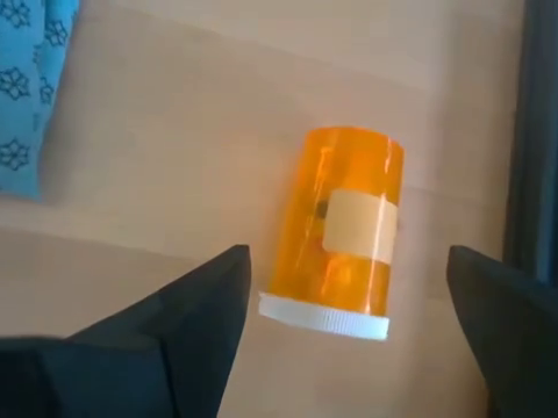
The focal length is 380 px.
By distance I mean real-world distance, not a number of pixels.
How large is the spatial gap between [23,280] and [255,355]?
0.090 m

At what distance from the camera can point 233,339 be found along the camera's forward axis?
3.87 inches

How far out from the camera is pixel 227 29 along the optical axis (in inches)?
6.62

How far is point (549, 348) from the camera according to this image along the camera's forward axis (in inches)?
2.35

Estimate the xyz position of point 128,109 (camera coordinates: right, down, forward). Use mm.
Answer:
(-60, -40, 158)

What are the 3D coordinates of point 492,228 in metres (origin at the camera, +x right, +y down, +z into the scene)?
(0.106, 0.010, 0.179)

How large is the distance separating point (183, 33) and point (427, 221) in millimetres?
137

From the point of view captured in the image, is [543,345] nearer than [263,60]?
Yes

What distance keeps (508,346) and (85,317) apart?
140mm

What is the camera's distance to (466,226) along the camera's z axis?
17.6 cm

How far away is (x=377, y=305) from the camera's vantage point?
0.129 metres

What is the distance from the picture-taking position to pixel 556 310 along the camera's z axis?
0.201ft

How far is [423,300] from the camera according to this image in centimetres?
16.8

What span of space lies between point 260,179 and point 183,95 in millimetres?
48

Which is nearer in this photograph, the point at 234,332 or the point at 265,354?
the point at 234,332

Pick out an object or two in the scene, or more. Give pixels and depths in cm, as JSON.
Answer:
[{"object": "orange vial", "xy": [335, 230], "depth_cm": 13.1}]

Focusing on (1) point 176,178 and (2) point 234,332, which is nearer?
(2) point 234,332

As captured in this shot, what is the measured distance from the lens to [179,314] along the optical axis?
0.073 metres
